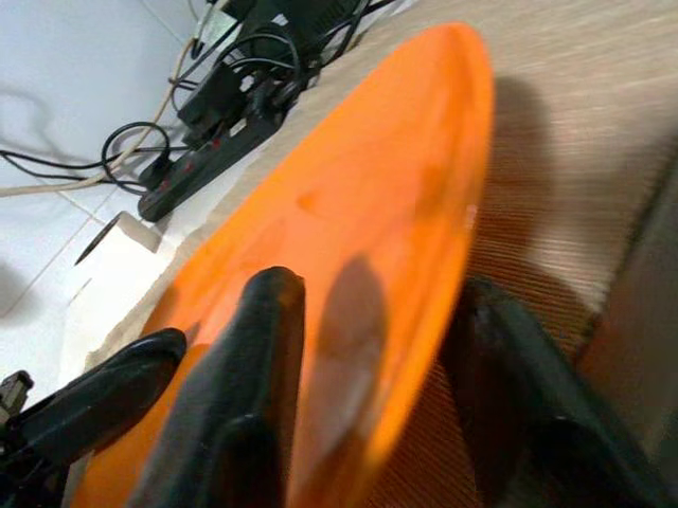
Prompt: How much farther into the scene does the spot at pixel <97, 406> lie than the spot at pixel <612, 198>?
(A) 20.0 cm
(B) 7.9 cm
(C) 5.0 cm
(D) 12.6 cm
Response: (B)

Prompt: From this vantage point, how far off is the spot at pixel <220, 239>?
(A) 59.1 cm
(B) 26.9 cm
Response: (B)

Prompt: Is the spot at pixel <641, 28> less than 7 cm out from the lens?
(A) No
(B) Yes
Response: (A)

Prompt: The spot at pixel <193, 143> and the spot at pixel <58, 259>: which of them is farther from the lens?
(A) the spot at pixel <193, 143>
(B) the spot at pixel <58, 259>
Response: (B)

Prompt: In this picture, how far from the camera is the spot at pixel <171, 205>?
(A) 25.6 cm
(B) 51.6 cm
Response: (B)

